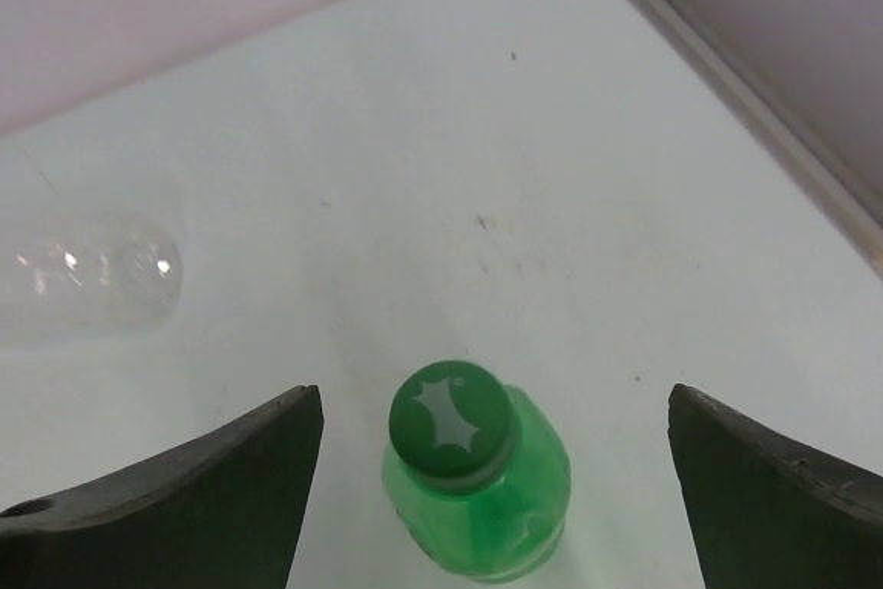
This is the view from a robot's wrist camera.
How far should the end effector advance along its axis to be level with the labelled bottle at pixel (x=86, y=272)? [centimeters]
Answer:
16.0cm
Sideways move to line up with the labelled bottle at pixel (x=86, y=272), please. [centimeters]
Answer:
23.4cm to the left
Please say distance from gripper finger tip until the green bottle at pixel (x=475, y=468). [centimeters]
Answer:
1.8cm
